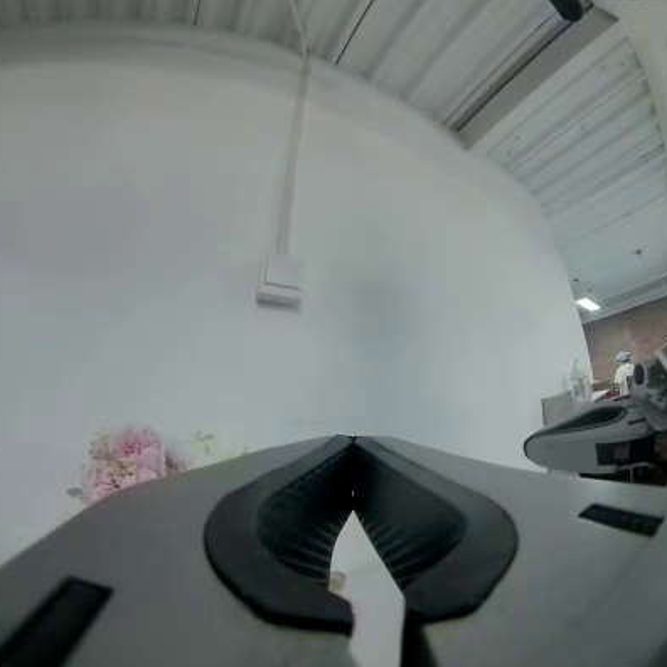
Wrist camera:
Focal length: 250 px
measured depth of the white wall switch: 0.465 m
